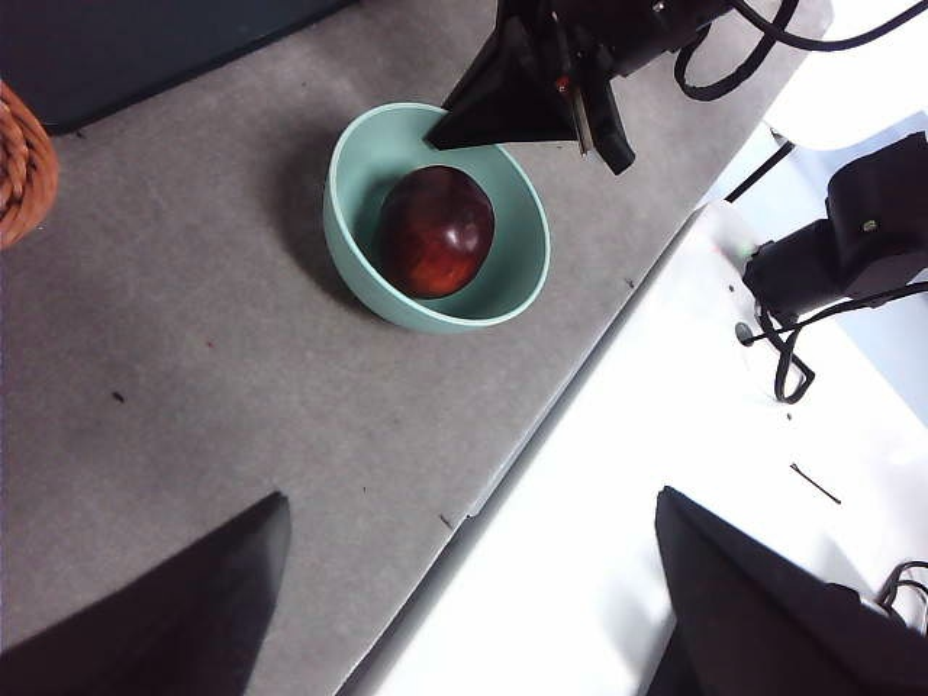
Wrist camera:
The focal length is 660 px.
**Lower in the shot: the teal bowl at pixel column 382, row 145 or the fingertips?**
the fingertips

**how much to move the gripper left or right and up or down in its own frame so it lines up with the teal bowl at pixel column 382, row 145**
4.9 cm left; 5.0 cm up

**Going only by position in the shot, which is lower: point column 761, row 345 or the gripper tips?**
the gripper tips

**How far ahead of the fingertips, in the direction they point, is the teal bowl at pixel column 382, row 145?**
25.1 cm

